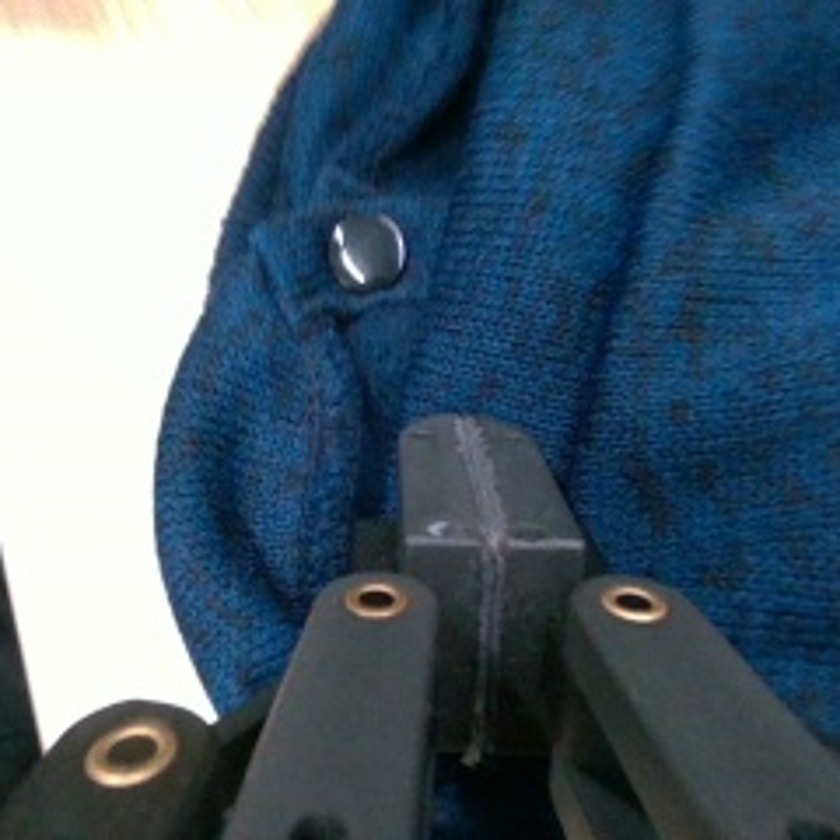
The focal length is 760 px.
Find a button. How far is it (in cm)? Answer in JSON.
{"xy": [365, 243], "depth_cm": 14.4}
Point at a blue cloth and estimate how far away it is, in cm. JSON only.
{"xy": [733, 288], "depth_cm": 12.9}
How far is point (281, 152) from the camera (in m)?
0.166
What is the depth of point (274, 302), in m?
0.138
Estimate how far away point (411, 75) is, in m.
0.164
